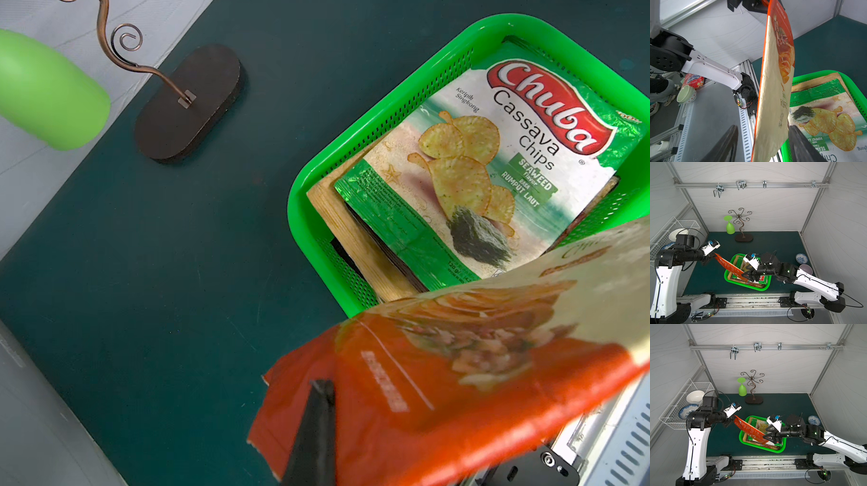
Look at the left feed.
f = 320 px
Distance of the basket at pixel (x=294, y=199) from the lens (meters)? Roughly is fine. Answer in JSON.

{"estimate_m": 0.37}

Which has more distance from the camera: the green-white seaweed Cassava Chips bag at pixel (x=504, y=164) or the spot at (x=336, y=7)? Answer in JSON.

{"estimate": "spot at (x=336, y=7)"}

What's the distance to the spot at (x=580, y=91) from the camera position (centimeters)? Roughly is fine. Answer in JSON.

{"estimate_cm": 32}

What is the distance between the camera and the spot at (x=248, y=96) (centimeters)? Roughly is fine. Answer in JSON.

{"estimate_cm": 51}

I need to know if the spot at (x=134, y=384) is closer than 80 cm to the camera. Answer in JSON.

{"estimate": true}

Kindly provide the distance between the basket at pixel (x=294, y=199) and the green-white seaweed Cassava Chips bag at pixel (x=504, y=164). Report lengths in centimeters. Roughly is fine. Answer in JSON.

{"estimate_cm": 22}

